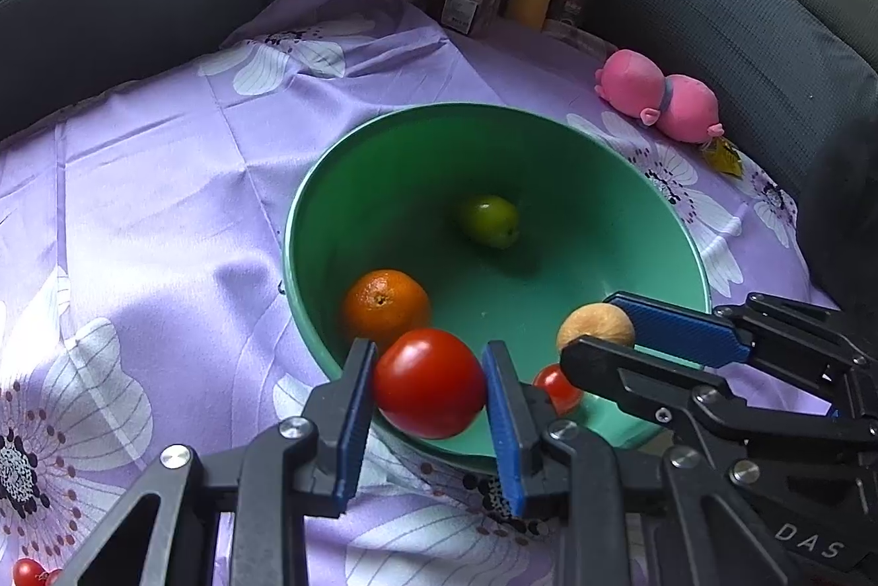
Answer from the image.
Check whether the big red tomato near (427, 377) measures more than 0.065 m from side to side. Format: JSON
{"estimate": false}
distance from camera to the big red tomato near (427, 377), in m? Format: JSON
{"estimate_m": 0.100}
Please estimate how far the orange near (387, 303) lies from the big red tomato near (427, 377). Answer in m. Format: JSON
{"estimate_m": 0.090}
